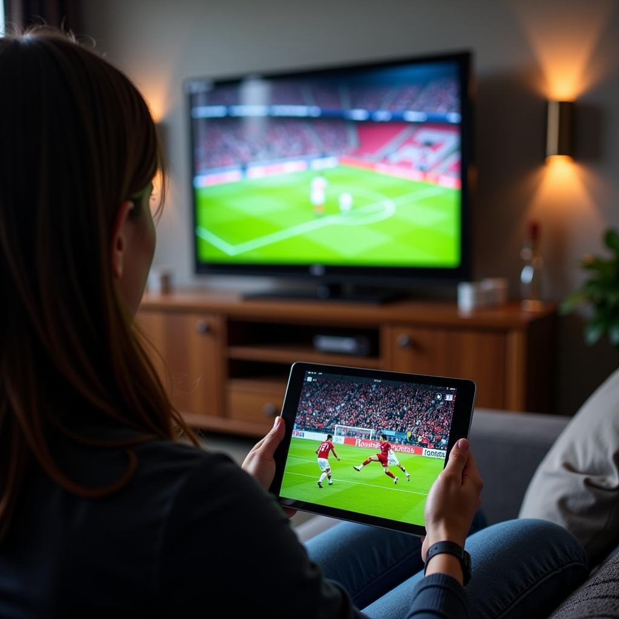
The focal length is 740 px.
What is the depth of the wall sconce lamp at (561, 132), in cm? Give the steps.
Opposite edges: (560, 101), (558, 156)
Physical size ~ 22.3 cm
Apparent size = sqrt((560 - 558)**2 + (156 - 101)**2) = 55 px
Distance from the camera = focal length * physical size / apparent size = 740 * 22.3 / 55 = 300.0 cm
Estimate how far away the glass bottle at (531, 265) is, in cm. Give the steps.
Opposite edges: (529, 221), (534, 311)
Physical size ~ 37.9 cm
Apparent size = sqrt((534 - 529)**2 + (311 - 221)**2) = 90 px
Distance from the camera = focal length * physical size / apparent size = 740 * 37.9 / 90 = 311.6 cm
